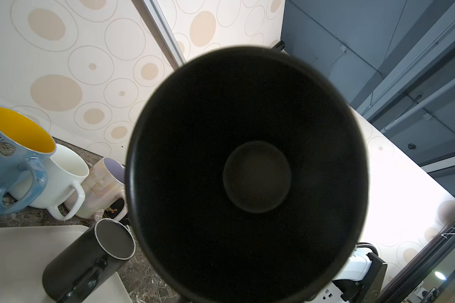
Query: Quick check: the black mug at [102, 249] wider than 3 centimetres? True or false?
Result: True
